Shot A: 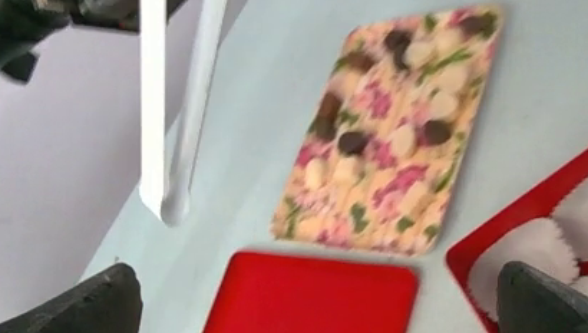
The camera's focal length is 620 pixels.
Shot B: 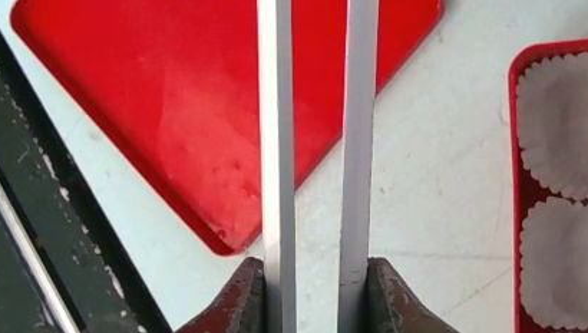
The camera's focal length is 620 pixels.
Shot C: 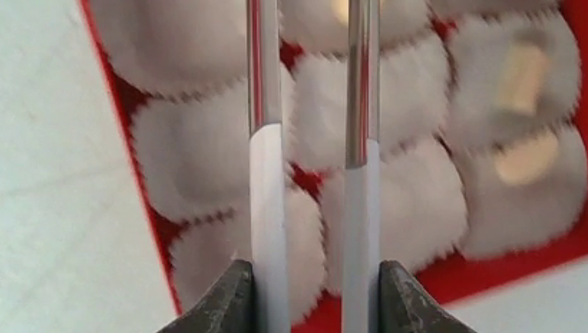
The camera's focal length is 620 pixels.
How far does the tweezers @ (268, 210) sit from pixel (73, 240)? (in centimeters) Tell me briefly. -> My estimate is 22.7 centimetres.
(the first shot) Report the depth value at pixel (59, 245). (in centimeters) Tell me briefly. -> The camera is 97.6 centimetres from pixel (59, 245).
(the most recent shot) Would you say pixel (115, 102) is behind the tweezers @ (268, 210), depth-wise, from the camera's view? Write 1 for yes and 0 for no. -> 1
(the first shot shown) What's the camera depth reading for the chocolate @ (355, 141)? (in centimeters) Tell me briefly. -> It's about 69.6 centimetres away.
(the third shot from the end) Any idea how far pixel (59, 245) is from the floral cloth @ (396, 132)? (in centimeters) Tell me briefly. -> That's roughly 59.2 centimetres.
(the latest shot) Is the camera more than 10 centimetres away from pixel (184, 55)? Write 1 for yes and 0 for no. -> 1
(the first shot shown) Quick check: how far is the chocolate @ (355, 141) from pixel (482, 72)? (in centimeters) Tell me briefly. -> approx 15.7 centimetres
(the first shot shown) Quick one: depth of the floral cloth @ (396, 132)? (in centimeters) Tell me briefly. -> The depth is 66.6 centimetres.
